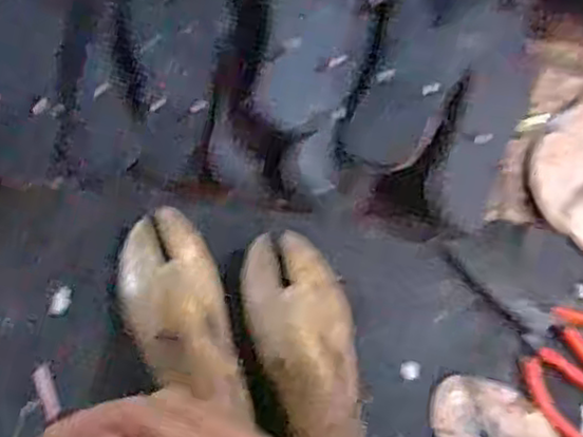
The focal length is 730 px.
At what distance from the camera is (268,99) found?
670 mm

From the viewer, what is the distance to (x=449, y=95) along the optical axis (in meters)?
0.664

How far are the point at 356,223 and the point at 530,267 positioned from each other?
15.8cm

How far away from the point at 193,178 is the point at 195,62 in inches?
4.24

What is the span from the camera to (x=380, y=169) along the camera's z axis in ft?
2.199

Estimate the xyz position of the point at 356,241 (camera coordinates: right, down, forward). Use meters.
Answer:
(0.057, 0.020, 0.669)

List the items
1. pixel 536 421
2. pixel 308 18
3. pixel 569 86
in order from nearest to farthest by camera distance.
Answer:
pixel 536 421 < pixel 308 18 < pixel 569 86

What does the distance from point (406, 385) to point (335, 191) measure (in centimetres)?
17.9

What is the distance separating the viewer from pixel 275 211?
671 millimetres

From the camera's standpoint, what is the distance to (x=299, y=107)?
2.205ft

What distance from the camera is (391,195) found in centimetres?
66.9

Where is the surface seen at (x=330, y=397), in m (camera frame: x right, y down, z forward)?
(0.027, 0.131, 0.541)

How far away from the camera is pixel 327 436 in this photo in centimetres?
53.0

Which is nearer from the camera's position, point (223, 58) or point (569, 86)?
point (223, 58)

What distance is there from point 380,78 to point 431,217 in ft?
0.435

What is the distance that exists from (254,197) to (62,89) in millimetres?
204

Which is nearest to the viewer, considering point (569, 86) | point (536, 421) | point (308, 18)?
point (536, 421)

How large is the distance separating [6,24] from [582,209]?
54.8 centimetres

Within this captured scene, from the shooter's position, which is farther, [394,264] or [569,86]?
[569,86]

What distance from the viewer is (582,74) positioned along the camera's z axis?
789 mm

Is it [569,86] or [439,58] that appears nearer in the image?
[439,58]

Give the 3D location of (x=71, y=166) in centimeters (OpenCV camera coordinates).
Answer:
(-20.4, -4.9, 65.7)

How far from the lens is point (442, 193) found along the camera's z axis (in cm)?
65.9
